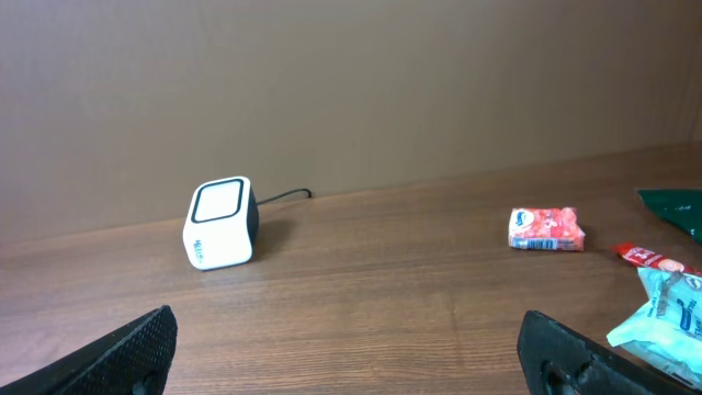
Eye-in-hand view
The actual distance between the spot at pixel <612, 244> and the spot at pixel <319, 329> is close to 32.9 centimeters.
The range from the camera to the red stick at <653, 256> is 34.4 centimeters.
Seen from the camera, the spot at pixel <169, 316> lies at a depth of 9.2 centimeters.
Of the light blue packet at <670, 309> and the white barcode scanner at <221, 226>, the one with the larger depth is the white barcode scanner.
